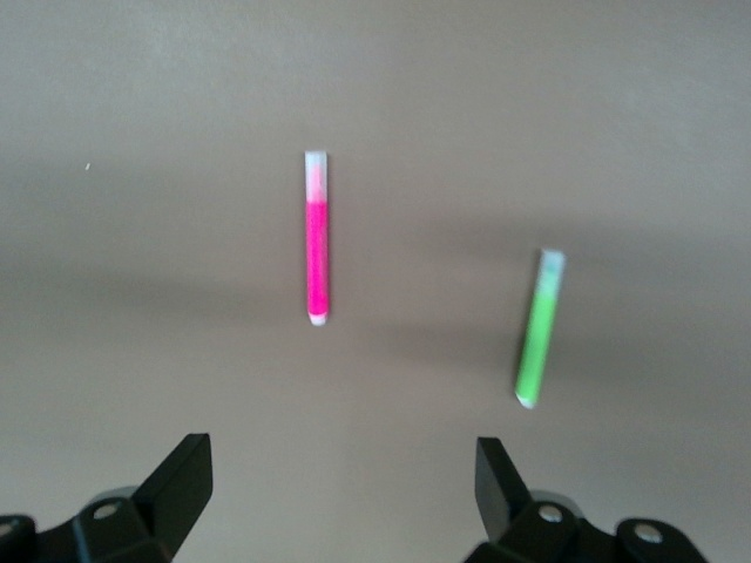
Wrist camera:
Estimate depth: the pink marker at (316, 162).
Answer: 33.3 cm.
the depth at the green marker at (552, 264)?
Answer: 35.3 cm.
